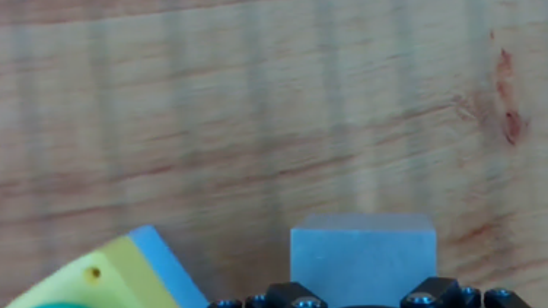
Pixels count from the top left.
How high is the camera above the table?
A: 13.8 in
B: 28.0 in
A
